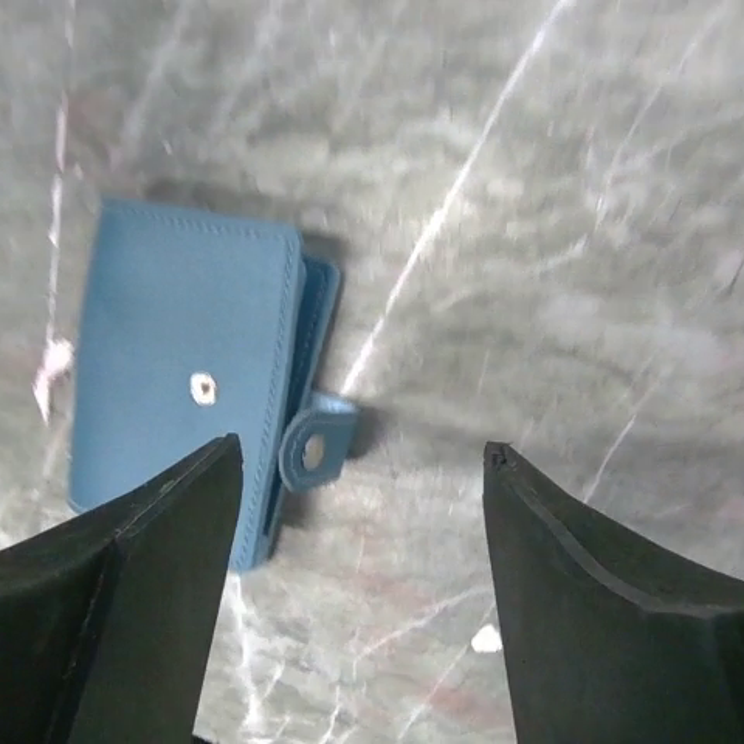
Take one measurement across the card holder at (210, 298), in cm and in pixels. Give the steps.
Actual span ≈ 9.3 cm
Opposite edges: (76, 366), (357, 413)
Span in pixels = √((357 - 76)² + (413 - 366)²) = 285 px
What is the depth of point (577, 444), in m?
0.189
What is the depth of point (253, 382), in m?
0.196
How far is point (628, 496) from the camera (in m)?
0.187
